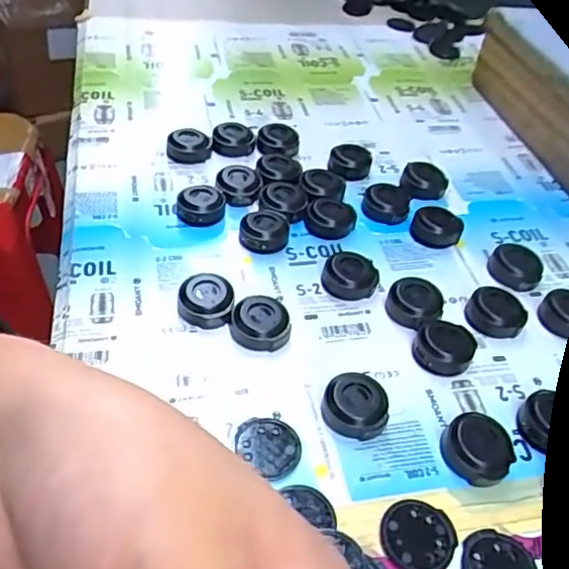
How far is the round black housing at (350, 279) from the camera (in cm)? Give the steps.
Opposite edges: (320, 276), (379, 276)
True size ≈ 3.4 cm
Size in pixels = 379 - 320 = 59 px
Focal length ≈ 590 px
Depth = focal length * true size / size in pixels = 590 * 3.4 / 59 = 34.0 cm
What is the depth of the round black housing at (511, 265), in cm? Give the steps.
Opposite edges: (487, 267), (543, 267)
True size ≈ 3.4 cm
Size in pixels = 543 - 487 = 56 px
Depth = focal length * true size / size in pixels = 590 * 3.4 / 56 = 35.8 cm
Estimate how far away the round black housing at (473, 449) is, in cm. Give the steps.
Opposite edges: (440, 449), (514, 450)
True size ≈ 3.3 cm
Size in pixels = sqrt((514 - 440)^2 + (450 - 449)^2) = 74 px
Depth = focal length * true size / size in pixels = 590 * 3.3 / 74 = 26.3 cm
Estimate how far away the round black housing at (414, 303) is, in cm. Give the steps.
Opposite edges: (384, 303), (443, 303)
True size ≈ 3.2 cm
Size in pixels = 443 - 384 = 59 px
Depth = focal length * true size / size in pixels = 590 * 3.2 / 59 = 32.0 cm
